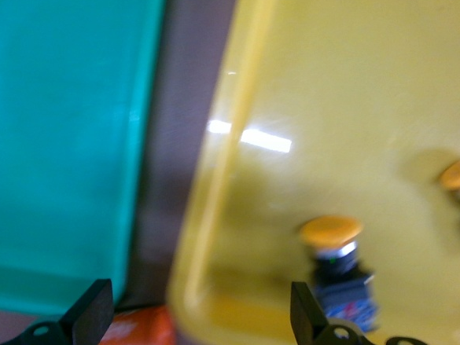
For someone looking through this camera's viewfinder, is the yellow-orange cap @ <326, 232> on their right or left? Format: JSON -> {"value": "right"}
If this photo were rotated 180 degrees, would the tray @ <342, 115> end up right of centre? Format: JSON -> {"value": "no"}
